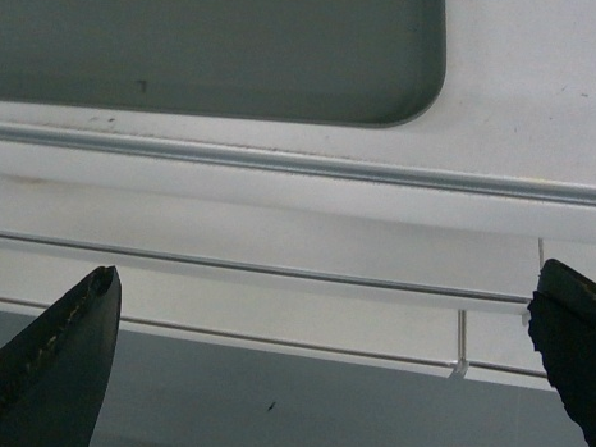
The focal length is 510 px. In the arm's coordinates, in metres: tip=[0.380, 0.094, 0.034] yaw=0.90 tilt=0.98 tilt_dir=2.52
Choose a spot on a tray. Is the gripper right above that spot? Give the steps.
Tray: pixel (150, 1)
Where the gripper would land: (317, 345)
Error right in the image ≈ -0.090 m
Error up in the image ≈ 0.180 m
Image right, in the arm's axes = (cos(yaw), sin(yaw)) = (cos(0.90), sin(0.90)) = (0.622, 0.783)
Image up, in the arm's axes = (-sin(yaw), cos(yaw)) = (-0.783, 0.622)
Move = error right · image right + error up · image up = -0.090 · (0.622, 0.783) + 0.180 · (-0.783, 0.622) = (-0.197, 0.041) m
New position = tip + move = (0.380, 0.094) + (-0.197, 0.041) = (0.183, 0.135) m
Length of the move = √((-0.197)² + 0.041²) = 0.201 m
Lined up (within 0.02 m)? 0.201 ≥ 0.02, so no
